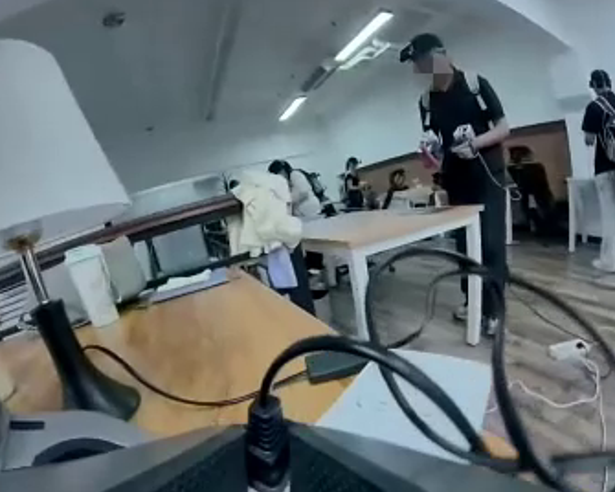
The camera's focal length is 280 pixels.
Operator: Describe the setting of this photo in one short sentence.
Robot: It is an indoor workspace with several tables and people.
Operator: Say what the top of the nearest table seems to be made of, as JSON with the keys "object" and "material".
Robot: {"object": "table top", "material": "wood"}
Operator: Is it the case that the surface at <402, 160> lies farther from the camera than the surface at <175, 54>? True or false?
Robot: true
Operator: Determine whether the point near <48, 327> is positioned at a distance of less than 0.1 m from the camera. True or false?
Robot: false
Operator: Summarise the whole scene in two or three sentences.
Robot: A lamp with a white shade stands on a wooden table in the foreground, with a white cup, paper and looping dark cables nearby. Beyond it, a person in a cap and dark clothes stands at another table, holding devices in both hands. More people are in the background of the room, under bright ceiling lights.
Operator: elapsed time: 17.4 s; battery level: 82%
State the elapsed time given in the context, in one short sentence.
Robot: The elapsed time is 17.4 s.
